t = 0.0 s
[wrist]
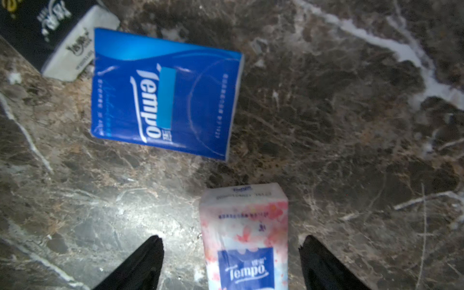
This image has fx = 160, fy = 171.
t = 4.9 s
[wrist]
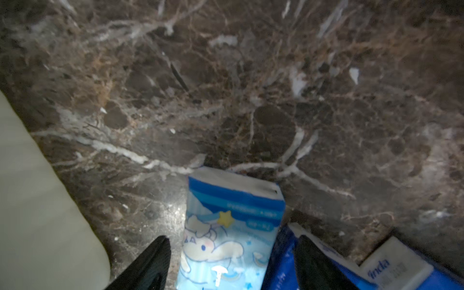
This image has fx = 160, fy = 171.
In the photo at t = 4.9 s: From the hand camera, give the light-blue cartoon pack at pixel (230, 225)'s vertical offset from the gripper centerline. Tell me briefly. Offset is 1.5 centimeters up.
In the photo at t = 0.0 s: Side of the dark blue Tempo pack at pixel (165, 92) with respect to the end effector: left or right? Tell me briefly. Pretty sure it's left.
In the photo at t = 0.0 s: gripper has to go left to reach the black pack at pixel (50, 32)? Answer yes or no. Yes.
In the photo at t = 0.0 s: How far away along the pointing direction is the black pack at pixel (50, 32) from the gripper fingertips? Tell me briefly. 3.8 centimeters along the approach axis.
